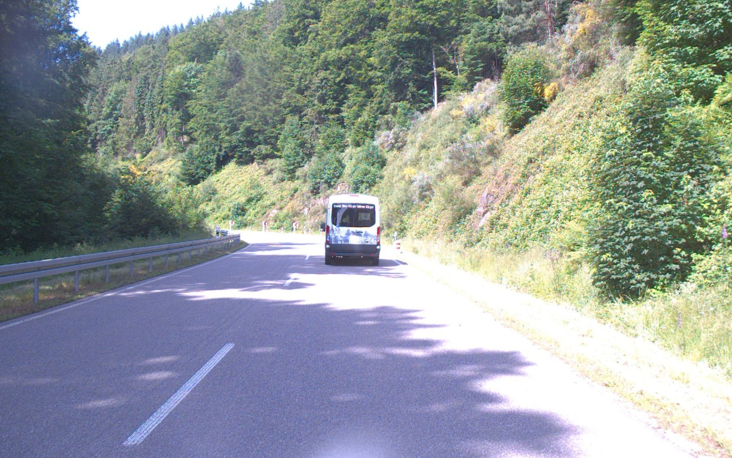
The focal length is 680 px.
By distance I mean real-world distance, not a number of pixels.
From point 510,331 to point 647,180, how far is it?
447 centimetres

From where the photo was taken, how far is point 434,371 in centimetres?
713

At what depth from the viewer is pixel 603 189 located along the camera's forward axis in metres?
13.2

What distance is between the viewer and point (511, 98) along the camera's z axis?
40.6 metres

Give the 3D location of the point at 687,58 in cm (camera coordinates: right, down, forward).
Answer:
(885, -448, 1868)

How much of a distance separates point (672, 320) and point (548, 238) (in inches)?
414

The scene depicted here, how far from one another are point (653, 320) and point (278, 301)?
6.70m

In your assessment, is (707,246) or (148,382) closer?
(148,382)

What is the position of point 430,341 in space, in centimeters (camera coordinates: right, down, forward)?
(85, 140, 896)

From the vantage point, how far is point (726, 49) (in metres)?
17.9

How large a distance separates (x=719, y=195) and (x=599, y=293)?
266 centimetres

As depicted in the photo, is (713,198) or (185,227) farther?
(185,227)

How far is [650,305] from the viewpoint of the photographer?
11.4 m

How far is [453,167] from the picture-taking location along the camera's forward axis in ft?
126

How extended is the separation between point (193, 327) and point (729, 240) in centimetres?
872

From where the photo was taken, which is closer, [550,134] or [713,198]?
[713,198]

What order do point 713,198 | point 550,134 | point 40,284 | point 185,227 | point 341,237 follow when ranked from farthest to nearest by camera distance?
point 185,227, point 550,134, point 341,237, point 40,284, point 713,198

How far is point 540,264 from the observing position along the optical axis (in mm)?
16845

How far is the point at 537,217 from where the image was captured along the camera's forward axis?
74.9 ft

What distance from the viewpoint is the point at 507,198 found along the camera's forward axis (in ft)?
98.5

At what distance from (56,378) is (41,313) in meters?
5.61

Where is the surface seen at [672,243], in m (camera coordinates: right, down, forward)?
(5.68, 0.25, 12.63)

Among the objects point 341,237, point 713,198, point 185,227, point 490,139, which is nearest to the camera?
point 713,198
